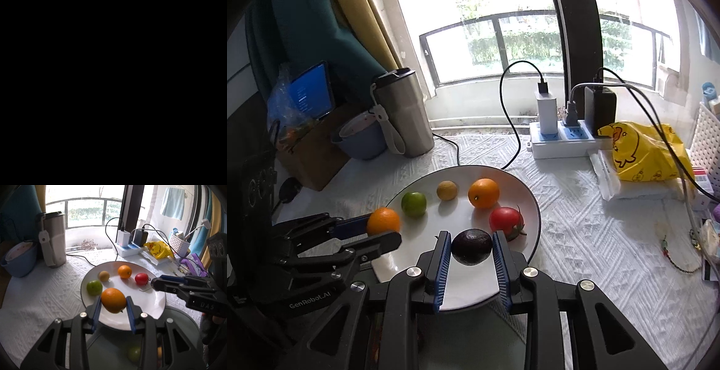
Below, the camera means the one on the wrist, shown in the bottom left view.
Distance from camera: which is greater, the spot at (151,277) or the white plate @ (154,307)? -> The spot at (151,277).
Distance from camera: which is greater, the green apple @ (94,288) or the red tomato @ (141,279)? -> The red tomato.
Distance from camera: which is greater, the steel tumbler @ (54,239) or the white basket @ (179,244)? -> The white basket.
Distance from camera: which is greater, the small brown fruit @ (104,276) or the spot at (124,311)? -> The small brown fruit @ (104,276).
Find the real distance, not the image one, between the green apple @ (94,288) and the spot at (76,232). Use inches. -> Around 64.9 inches.
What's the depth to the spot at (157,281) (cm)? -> Around 12.6 centimeters.
